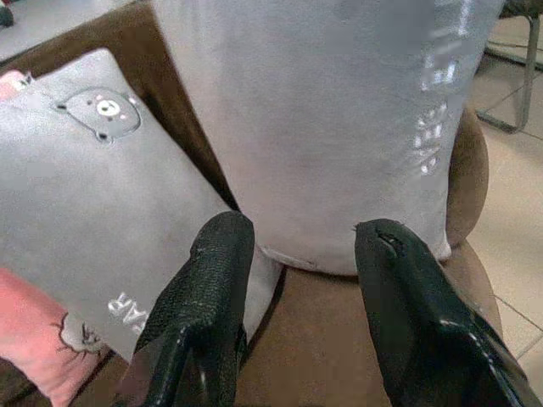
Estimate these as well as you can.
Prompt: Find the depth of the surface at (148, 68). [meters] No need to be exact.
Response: 0.52m or so.

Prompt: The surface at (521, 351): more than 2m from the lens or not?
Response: No

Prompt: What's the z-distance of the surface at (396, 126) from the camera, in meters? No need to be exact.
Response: It's about 0.28m away.

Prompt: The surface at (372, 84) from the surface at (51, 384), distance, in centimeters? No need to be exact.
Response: Straight line: 54cm.

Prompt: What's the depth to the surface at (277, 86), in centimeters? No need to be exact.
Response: The depth is 28cm.

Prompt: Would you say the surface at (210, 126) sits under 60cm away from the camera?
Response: Yes

